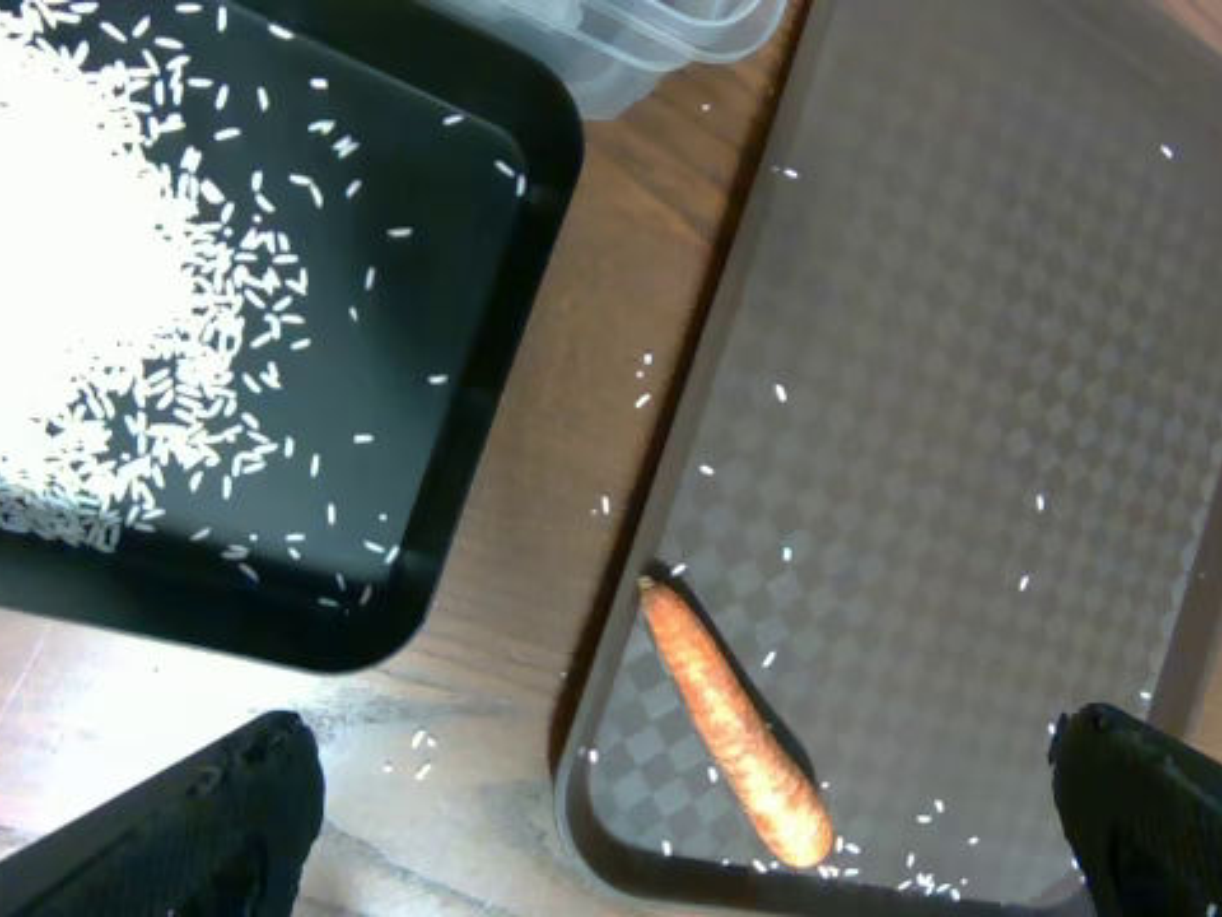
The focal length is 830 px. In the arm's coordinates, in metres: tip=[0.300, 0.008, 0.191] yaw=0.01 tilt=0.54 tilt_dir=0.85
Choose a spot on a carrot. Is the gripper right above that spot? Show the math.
Carrot: at (767, 780)
Going straight down, the gripper lands at: (459, 525)
Error right in the picture ≈ 0.105 m
Error up in the picture ≈ -0.094 m
Picture right, in the arm's axes = (cos(yaw), sin(yaw)) = (cos(0.01), sin(0.01)) = (1.000, 0.010)
Picture up, in the arm's axes = (-sin(yaw), cos(yaw)) = (-0.010, 1.000)
Move = error right * picture right + error up * picture up = 0.105 * (1.000, 0.010) + (-0.094) * (-0.010, 1.000) = (0.106, -0.093) m
New position = tip + move = (0.300, 0.008) + (0.106, -0.093) = (0.406, -0.085) m
Distance to move = sqrt(0.106^2 + (-0.093)^2) = 0.141 m
Lined up (within 0.02 m)? 0.141 >= 0.02, so no
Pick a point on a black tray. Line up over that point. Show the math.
Black tray: at (416, 67)
Going straight down, the gripper lands at: (459, 525)
Error right in the picture ≈ -0.014 m
Error up in the picture ≈ 0.145 m
Picture right, in the arm's axes = (cos(yaw), sin(yaw)) = (cos(0.01), sin(0.01)) = (1.000, 0.010)
Picture up, in the arm's axes = (-sin(yaw), cos(yaw)) = (-0.010, 1.000)
Move = error right * picture right + error up * picture up = -0.014 * (1.000, 0.010) + 0.145 * (-0.010, 1.000) = (-0.015, 0.145) m
New position = tip + move = (0.300, 0.008) + (-0.015, 0.145) = (0.285, 0.153) m
Distance to move = sqrt((-0.015)^2 + 0.145^2) = 0.146 m
Lined up already (within 0.02 m)? 0.146 >= 0.02, so no
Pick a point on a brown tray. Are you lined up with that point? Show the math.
Brown tray: at (1022, 284)
Going straight down, the gripper lands at: (459, 525)
Error right in the picture ≈ 0.234 m
Error up in the picture ≈ 0.095 m
Picture right, in the arm's axes = (cos(yaw), sin(yaw)) = (cos(0.01), sin(0.01)) = (1.000, 0.010)
Picture up, in the arm's axes = (-sin(yaw), cos(yaw)) = (-0.010, 1.000)
Move = error right * picture right + error up * picture up = 0.234 * (1.000, 0.010) + 0.095 * (-0.010, 1.000) = (0.233, 0.097) m
New position = tip + move = (0.300, 0.008) + (0.233, 0.097) = (0.533, 0.105) m
Distance to move = sqrt(0.233^2 + 0.097^2) = 0.252 m
Lined up (within 0.02 m)? 0.252 >= 0.02, so no
